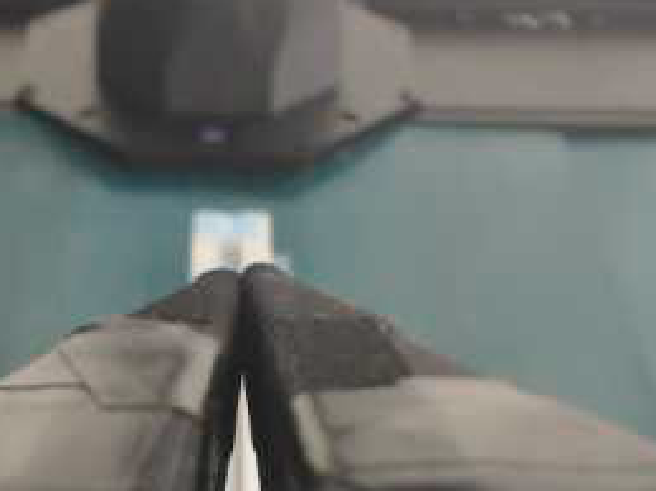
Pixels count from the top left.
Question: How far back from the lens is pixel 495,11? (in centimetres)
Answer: 78 cm

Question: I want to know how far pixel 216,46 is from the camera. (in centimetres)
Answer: 60 cm

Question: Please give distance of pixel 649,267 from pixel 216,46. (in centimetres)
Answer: 18 cm

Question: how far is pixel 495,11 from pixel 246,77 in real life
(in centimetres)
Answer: 21 cm

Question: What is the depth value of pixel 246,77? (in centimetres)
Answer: 61 cm

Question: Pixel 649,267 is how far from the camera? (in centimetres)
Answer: 58 cm

